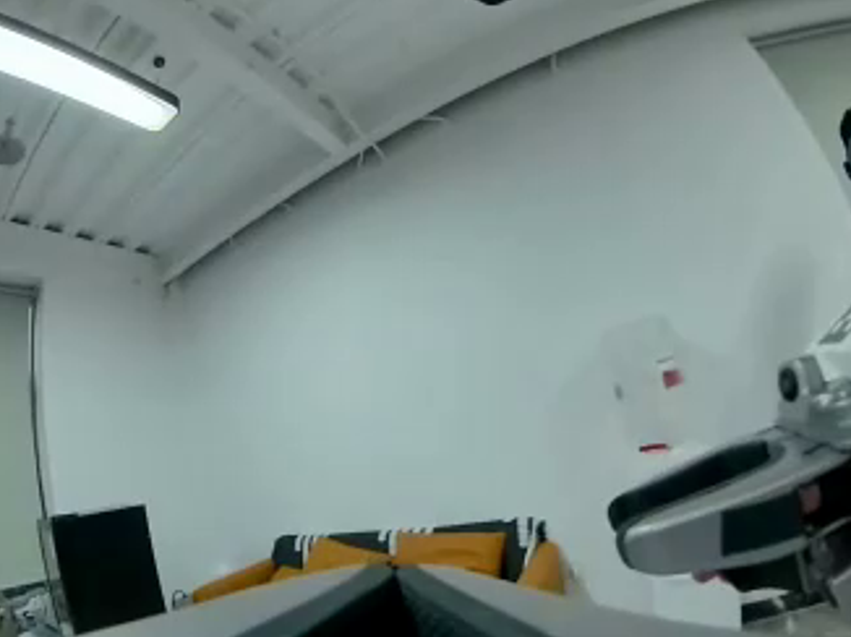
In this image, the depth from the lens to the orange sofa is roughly 161.7 cm.
